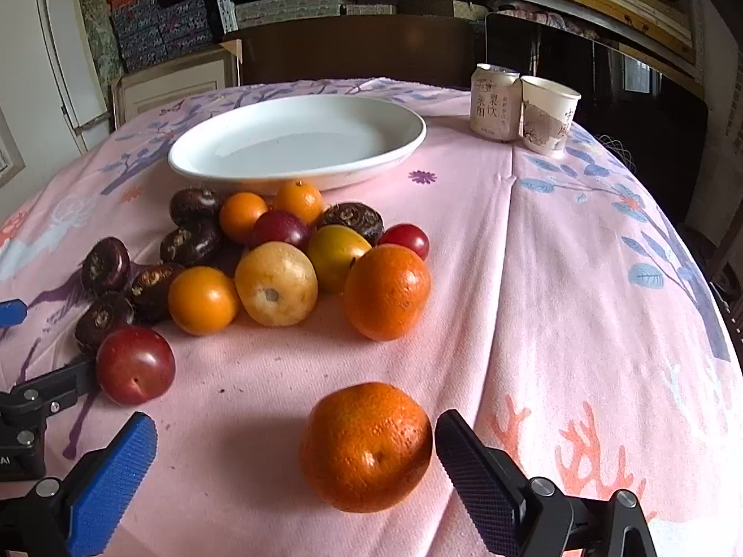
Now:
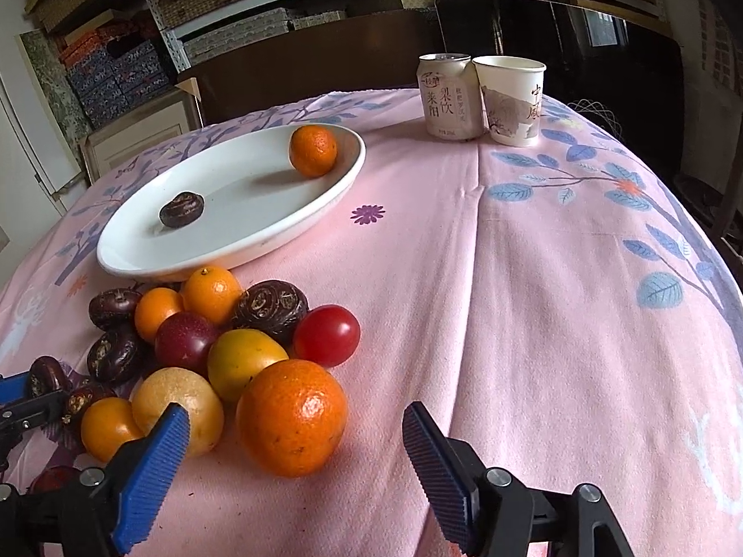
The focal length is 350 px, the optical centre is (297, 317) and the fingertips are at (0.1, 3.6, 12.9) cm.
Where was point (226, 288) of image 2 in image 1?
[315, 200]
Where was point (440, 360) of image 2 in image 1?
[487, 280]
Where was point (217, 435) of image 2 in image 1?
[312, 305]
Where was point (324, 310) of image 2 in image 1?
[402, 227]
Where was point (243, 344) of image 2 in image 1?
[345, 234]
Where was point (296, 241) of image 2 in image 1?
[364, 183]
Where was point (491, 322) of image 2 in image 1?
[521, 265]
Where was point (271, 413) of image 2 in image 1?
[388, 273]
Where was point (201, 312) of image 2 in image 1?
[293, 213]
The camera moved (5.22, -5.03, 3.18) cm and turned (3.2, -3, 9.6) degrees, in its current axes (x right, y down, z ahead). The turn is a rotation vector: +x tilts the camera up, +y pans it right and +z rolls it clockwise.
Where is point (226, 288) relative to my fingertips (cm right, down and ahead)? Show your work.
In image 1: (315, 200)
Lens distortion: small
With the camera's turn undone = (315, 200) rotated by (-3.2, 3, -9.6) degrees = (315, 218)
Parallax in x = 315 - 226 = 89 px
Pixels from centre = 315 - 297 = 18 px
Depth = (focal length × move right - pixels from centre × move ahead) / parallax = (350 × 5.22 - 18 × 3.18) / 89 = (1827 - 57.24) / 89 = 1769.76 / 89 = 19.9 cm
Right of the camera = (x - centre x) × depth / focal length = (226 - 297) × 19.9 / 350 = -4.0 cm
Down from the camera = (y - centre y) × depth / focal length = (288 - 317) × 19.9 / 350 = -1.6 cm
Offset = (right, down, depth) - fingertips = (-4.0, -1.6, 19.9) - (0.1, 3.6, 12.9) = (-4.1, -5.2, 7.0) cm
Between the fingers? no
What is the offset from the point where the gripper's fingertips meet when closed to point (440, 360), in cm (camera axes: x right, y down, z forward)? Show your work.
In image 1: (487, 280)
Lens distortion: too large to triangulate
Depth ≈ 14.9 cm
Right of the camera ≈ 6.6 cm
Down from the camera ≈ 2.0 cm
Offset = (right, down, depth) - fingertips = (6.6, 2.0, 14.9) - (0.1, 3.6, 12.9) = (6.5, -1.6, 2.0) cm
Between the fingers? no
